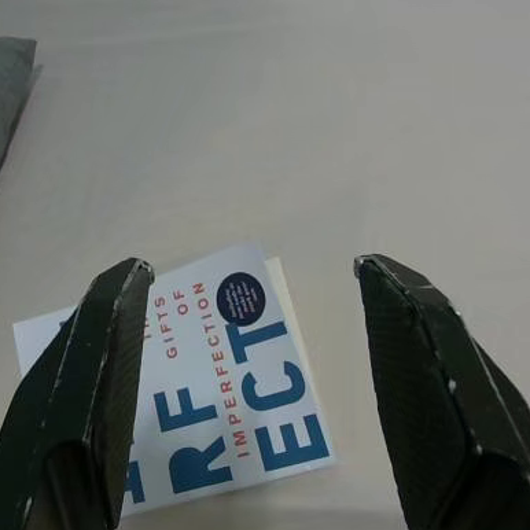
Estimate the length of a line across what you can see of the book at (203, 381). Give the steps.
Actual span ≈ 14.5 cm
Opposite edges: (175, 269), (230, 489)
Span in pixels = sqrt((230 - 175)^2 + (489 - 269)^2) = 227 px
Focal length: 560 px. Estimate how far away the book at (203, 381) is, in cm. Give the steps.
Distance = focal length * actual span / span in pixels = 560 * 14.5 / 227 = 35.8 cm
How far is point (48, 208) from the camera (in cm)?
55.0
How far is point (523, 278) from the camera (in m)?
0.365
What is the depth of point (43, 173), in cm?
58.6
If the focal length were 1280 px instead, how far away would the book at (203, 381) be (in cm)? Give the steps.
Distance = focal length * actual span / span in pixels = 1280 * 14.5 / 227 = 81.8 cm
